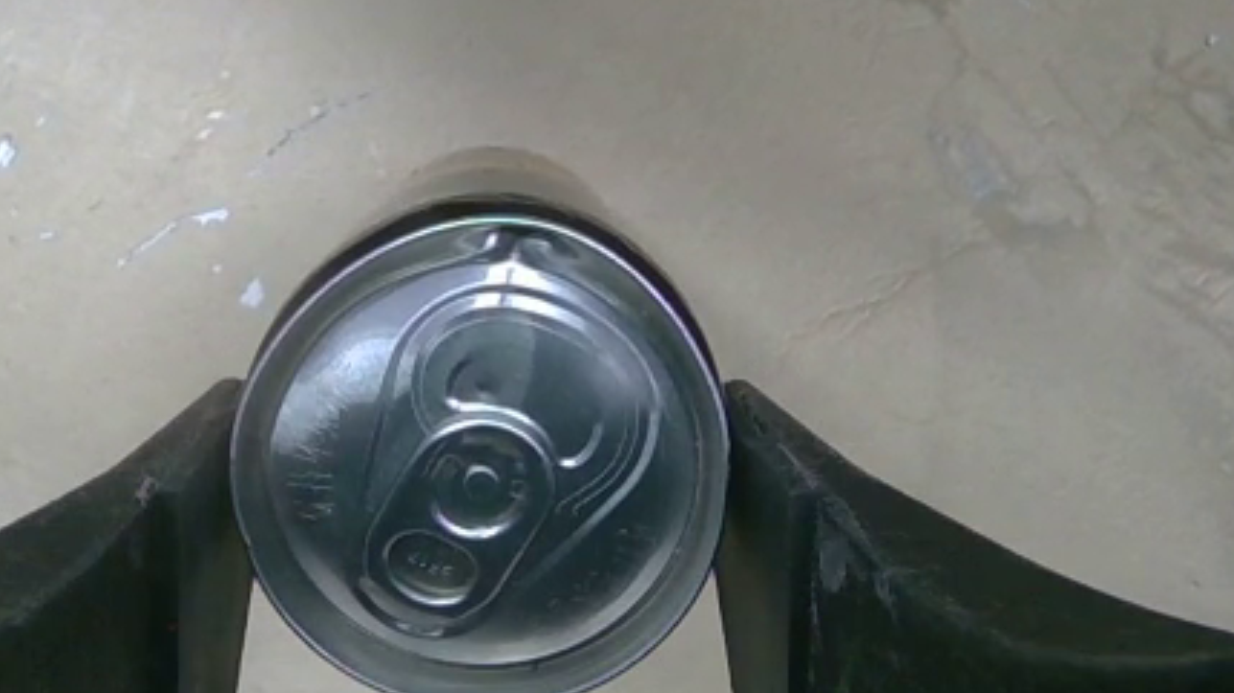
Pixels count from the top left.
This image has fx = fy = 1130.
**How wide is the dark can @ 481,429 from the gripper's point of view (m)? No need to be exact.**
0.05 m

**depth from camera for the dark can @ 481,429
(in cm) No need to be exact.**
12 cm

